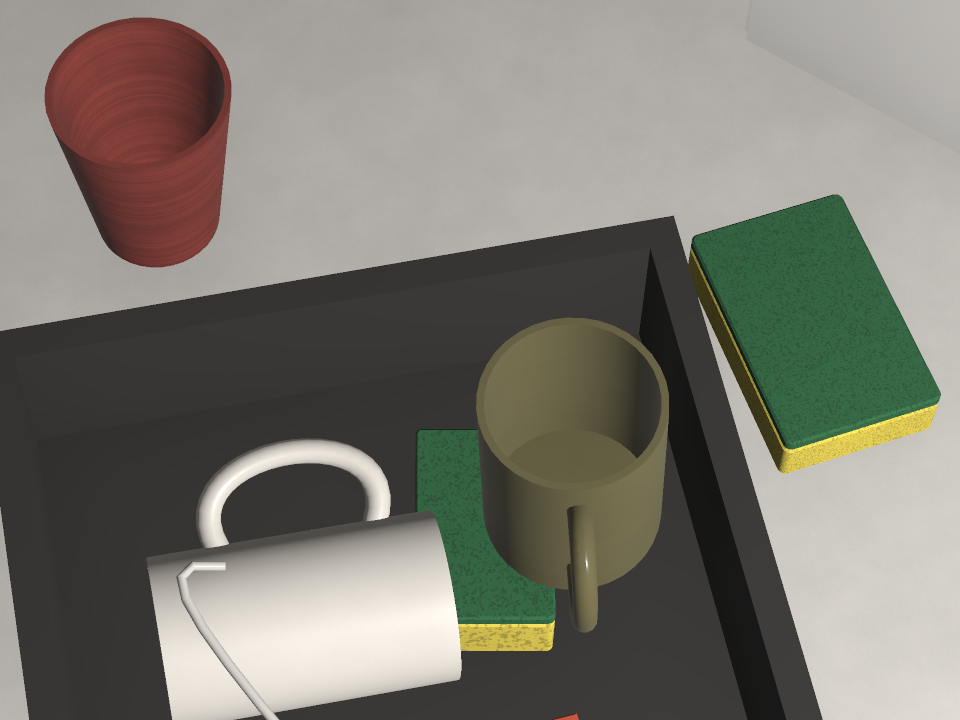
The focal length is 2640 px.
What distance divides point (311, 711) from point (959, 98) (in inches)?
16.20

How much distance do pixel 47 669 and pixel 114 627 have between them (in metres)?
0.089

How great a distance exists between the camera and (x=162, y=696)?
3.613 feet

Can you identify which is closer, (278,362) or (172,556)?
(172,556)

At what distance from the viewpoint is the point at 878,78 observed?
124.1 cm

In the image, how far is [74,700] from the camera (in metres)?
1.098

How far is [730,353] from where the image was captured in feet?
3.868

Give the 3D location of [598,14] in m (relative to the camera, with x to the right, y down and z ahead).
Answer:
(0.058, -0.168, 1.286)

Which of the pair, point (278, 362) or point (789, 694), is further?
point (278, 362)

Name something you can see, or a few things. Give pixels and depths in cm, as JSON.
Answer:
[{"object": "mug", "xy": [572, 432], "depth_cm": 111.9}]

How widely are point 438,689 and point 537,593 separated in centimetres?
6.0

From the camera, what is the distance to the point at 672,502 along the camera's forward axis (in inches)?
45.27

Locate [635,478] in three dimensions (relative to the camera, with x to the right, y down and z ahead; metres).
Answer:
(0.060, 0.045, 1.013)

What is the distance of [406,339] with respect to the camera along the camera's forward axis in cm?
115.4

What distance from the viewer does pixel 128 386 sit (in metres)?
1.138

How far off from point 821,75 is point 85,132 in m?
0.351

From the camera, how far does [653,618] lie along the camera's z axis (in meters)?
1.122

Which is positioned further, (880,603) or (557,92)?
(557,92)
